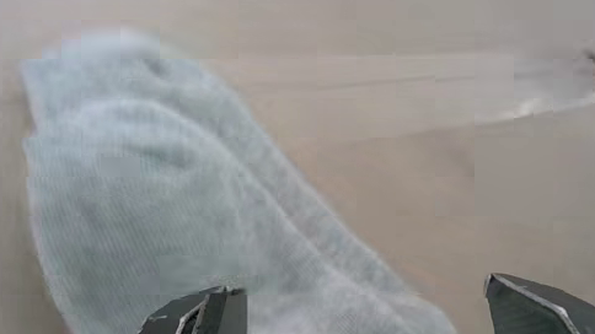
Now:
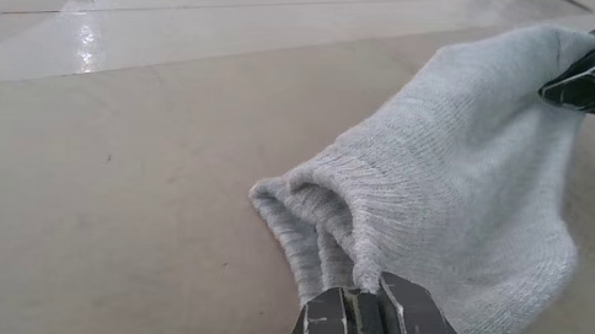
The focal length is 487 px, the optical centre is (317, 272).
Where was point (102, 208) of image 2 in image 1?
out of view
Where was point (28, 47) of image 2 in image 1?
hidden
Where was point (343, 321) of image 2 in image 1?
on the gripper
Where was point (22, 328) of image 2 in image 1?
out of view
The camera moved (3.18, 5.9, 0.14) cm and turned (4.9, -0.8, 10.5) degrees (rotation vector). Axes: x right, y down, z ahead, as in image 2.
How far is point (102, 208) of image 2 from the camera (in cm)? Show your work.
Same point in image 1: out of view, so can't triangulate
Estimated depth ≈ 14.2 cm
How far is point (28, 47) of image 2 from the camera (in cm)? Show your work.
Same point in image 1: hidden, so can't triangulate
Estimated depth ≈ 18.3 cm
